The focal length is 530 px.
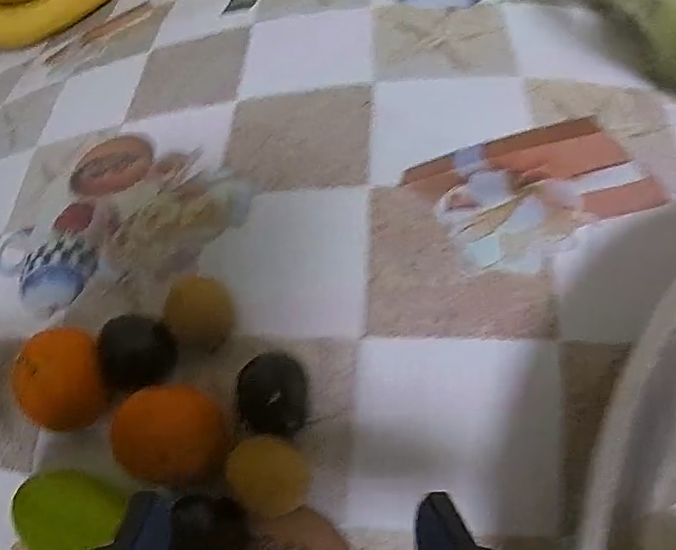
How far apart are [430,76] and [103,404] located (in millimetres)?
192

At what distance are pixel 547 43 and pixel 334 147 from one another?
11.8 cm

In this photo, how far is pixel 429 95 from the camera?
216 millimetres

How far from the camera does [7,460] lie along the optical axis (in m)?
0.181

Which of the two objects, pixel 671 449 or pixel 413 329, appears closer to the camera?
pixel 671 449

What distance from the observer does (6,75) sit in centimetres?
34.1

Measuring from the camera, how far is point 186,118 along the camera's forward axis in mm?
244

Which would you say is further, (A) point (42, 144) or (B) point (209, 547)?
(A) point (42, 144)

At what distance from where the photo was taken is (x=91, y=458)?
0.567ft

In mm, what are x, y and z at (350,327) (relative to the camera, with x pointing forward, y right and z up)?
(175, 4, -18)

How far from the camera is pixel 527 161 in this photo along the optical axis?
0.627ft

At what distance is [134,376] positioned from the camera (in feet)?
0.554

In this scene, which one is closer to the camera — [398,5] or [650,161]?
[650,161]

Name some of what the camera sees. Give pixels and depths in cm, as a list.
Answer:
- mango (65,518): 13.5 cm
- steel tray (674,329): 12.1 cm

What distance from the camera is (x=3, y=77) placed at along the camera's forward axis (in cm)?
34.1

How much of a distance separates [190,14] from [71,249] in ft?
0.568

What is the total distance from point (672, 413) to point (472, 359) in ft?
0.221

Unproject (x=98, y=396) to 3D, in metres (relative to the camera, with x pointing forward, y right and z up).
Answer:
(0.167, -0.085, -0.041)
